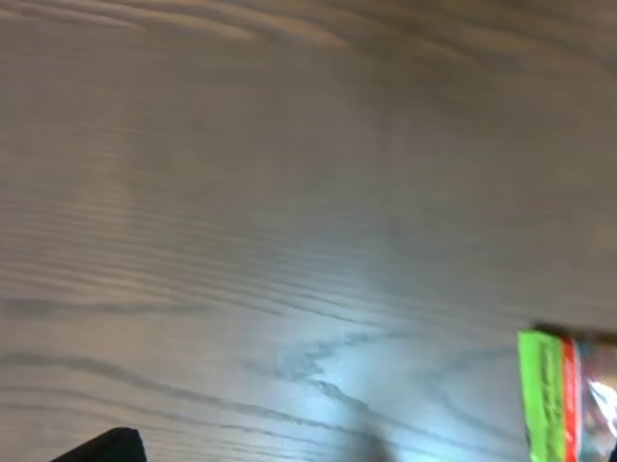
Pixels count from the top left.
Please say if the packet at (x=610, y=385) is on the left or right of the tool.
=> Right
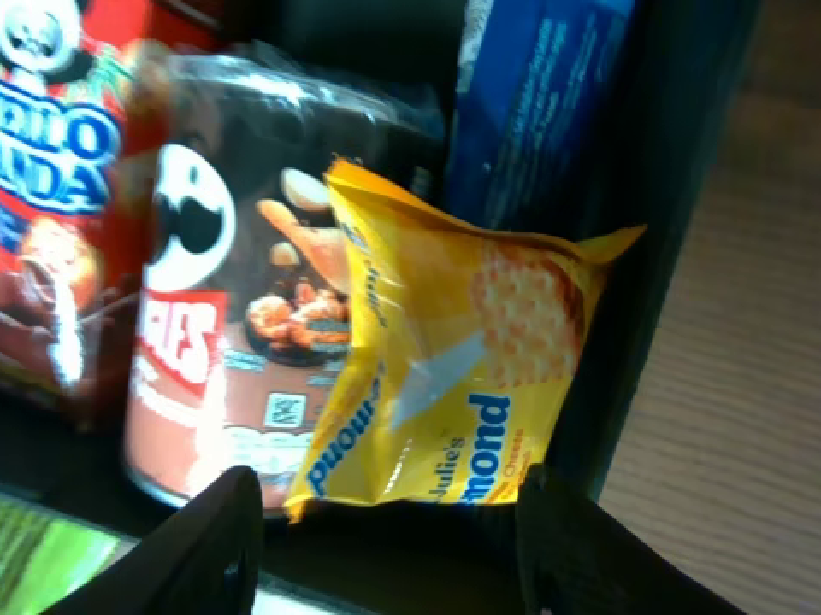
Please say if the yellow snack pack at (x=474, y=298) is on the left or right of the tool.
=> Right
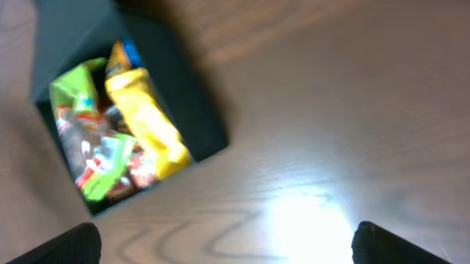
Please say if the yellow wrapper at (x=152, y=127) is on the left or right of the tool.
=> Left
